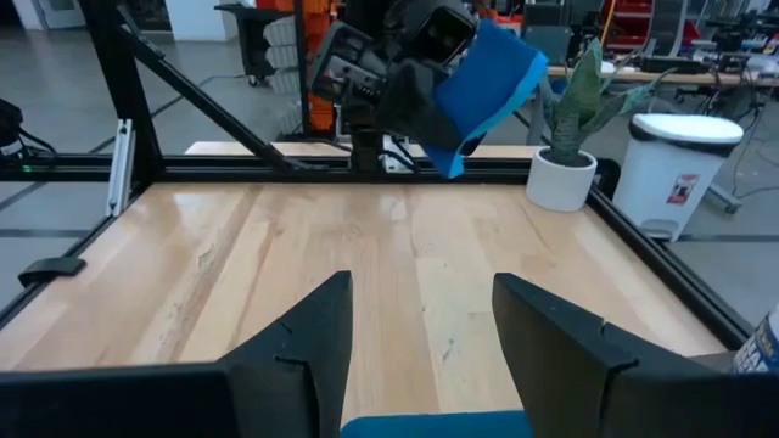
Q: I want to know the distance between the gripper fingertips and the blue sponge seen at <493, 80>.
A: 20 cm
